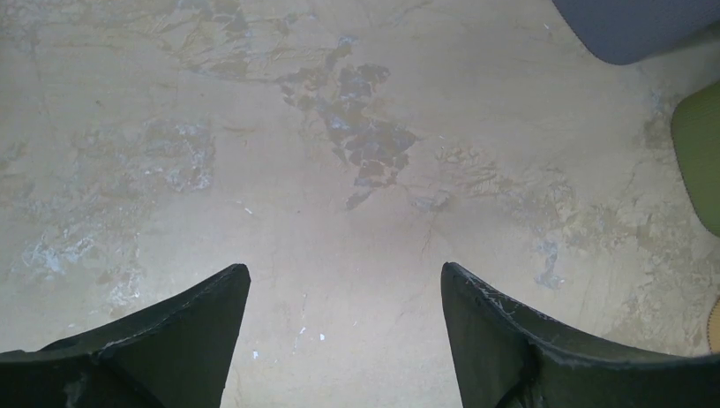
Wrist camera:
distance from camera to the surface at (330, 267) = 41.8cm
the surface at (650, 58) distance to camera = 49.3cm
more distant of the surface at (73, 147) / the surface at (488, 86) = the surface at (488, 86)
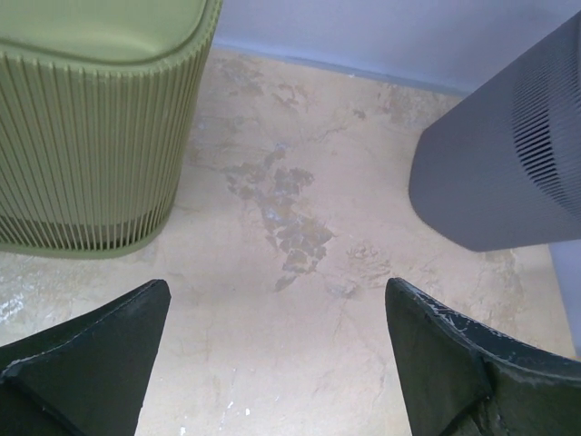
distance from camera to the surface at (6, 367) = 6.6cm
the surface at (418, 110) distance to camera = 68.6cm
more distant of the surface at (329, 270) / the surface at (533, 28) = the surface at (533, 28)
